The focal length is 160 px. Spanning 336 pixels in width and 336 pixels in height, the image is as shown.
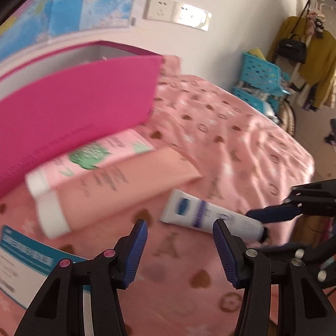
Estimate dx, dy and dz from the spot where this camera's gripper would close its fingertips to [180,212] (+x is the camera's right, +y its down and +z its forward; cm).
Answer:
(0.0, -0.9, 0.0)

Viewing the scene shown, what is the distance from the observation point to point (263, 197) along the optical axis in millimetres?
163

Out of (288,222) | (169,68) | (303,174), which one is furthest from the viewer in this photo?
(169,68)

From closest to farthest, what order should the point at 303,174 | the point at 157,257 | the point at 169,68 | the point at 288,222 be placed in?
1. the point at 157,257
2. the point at 288,222
3. the point at 303,174
4. the point at 169,68

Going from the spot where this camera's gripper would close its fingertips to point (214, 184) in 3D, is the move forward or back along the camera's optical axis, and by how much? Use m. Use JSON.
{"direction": "forward", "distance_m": 0.037}

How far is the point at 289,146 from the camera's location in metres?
0.265

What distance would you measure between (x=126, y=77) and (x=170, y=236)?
165 mm

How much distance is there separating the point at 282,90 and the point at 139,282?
85.8 centimetres

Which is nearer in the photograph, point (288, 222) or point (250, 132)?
point (288, 222)

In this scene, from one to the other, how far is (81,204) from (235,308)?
15.0 centimetres

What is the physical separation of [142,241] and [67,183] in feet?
0.264

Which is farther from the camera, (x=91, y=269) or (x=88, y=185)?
(x=88, y=185)

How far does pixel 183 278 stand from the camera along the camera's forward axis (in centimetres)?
10.0

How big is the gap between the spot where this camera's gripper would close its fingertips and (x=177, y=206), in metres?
0.014

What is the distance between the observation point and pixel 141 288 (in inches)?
3.61

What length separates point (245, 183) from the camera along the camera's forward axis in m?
0.171

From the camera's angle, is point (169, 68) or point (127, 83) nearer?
point (127, 83)

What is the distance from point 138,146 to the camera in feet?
0.572

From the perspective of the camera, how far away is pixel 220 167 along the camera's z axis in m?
0.180

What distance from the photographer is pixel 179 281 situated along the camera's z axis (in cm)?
9.9

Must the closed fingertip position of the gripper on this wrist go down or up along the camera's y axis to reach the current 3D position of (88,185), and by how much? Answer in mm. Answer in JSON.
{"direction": "up", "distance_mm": 33}

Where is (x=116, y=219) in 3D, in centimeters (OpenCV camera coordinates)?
(-4.4, 4.3, 12.7)

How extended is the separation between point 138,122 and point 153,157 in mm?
81

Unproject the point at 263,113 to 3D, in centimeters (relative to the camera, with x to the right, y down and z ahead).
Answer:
(47.1, -28.9, 66.2)

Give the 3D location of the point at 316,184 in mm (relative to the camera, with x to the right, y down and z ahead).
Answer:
(168, 15, 121)

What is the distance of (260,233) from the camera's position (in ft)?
0.386

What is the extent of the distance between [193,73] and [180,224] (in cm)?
58.2
